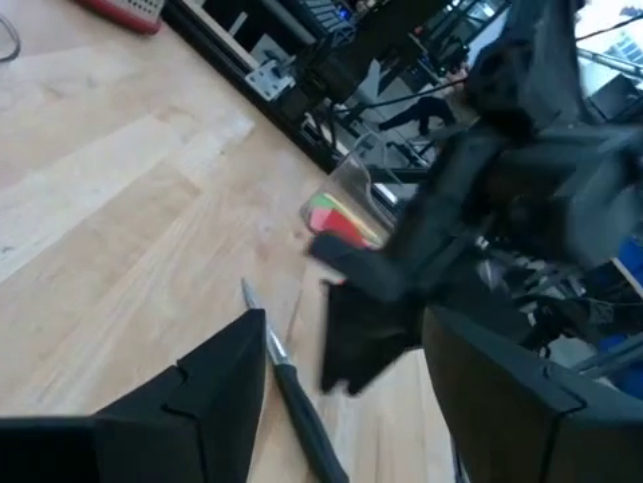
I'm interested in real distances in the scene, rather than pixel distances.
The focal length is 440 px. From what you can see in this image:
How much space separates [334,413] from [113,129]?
12.67 inches

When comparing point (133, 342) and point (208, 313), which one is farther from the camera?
point (208, 313)

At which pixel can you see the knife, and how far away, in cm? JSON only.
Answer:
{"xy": [296, 393], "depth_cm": 33.8}

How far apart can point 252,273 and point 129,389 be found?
0.563ft

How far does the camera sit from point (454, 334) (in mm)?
88

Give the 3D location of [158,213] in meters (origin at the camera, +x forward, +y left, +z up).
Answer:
(0.364, 0.139, 0.023)

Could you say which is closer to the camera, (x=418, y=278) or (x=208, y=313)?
(x=418, y=278)

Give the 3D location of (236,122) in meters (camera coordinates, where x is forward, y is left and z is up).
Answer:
(0.582, 0.116, 0.160)

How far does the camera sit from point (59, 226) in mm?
285

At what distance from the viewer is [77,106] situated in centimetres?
37.3

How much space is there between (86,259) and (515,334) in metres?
0.28

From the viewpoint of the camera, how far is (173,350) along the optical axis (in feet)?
0.95

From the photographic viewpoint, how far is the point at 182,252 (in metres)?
0.36

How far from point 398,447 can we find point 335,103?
0.50 m

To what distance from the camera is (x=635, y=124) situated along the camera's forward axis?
0.61 metres

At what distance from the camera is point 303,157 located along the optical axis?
67.3 centimetres

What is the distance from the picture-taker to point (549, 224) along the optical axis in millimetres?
236

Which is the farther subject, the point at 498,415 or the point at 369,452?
the point at 369,452
